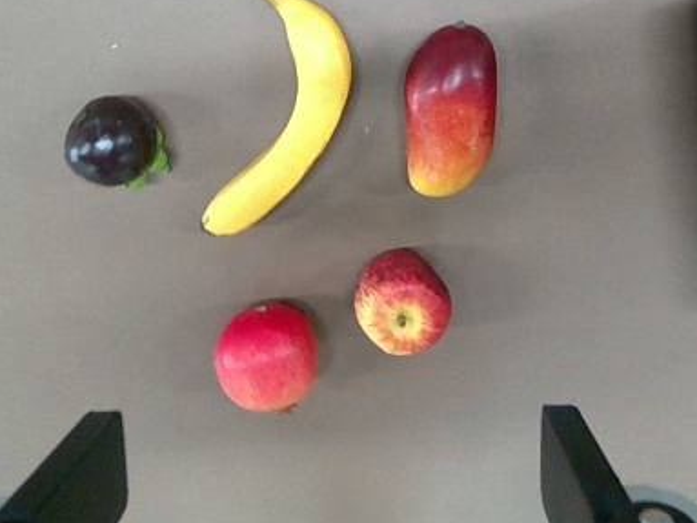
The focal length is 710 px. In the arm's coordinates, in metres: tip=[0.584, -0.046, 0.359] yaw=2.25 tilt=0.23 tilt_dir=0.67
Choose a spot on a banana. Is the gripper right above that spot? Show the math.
Banana: pixel (317, 41)
Spot straight below the gripper: (367, 86)
Error right in the picture ≈ -0.032 m
Error up in the picture ≈ 0.038 m
Picture right, in the arm's axes = (cos(yaw), sin(yaw)) = (cos(2.25), sin(2.25)) = (-0.628, 0.778)
Picture up, in the arm's axes = (-sin(yaw), cos(yaw)) = (-0.778, -0.628)
Move = error right × picture right + error up × picture up = -0.032 × (-0.628, 0.778) + 0.038 × (-0.778, -0.628) = (-0.009, -0.049) m
New position = tip + move = (0.584, -0.046) + (-0.009, -0.049) = (0.575, -0.095) m
Distance to move = √((-0.009)² + (-0.049)²) = 0.050 m
Lined up (within 0.02 m)? 0.050 ≥ 0.02, so no
